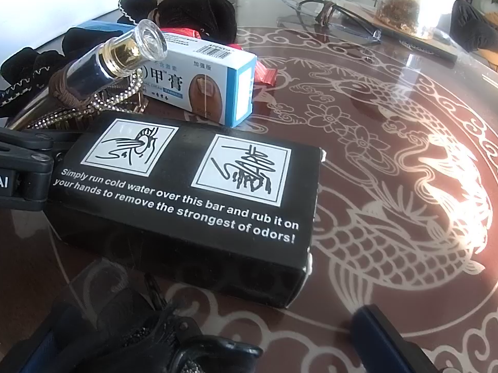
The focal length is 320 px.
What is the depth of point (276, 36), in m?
0.262
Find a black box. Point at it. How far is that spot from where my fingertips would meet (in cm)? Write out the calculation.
Where the fingertips would meet: at (217, 295), depth ≈ 12.9 cm
Black box: at (199, 204), depth ≈ 9.9 cm
Forward = object depth - fingertip depth = 9.9 - 12.9 = -3.0 cm
Right of the fingertips ≈ -0.6 cm
Down from the fingertips ≈ -3.8 cm
Straight-line distance = √(forward² + right² + down²) = √((-3.0)² + (-0.6)² + (-3.8)²) = 4.9 cm
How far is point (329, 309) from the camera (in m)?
0.112
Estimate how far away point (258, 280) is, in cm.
9.9
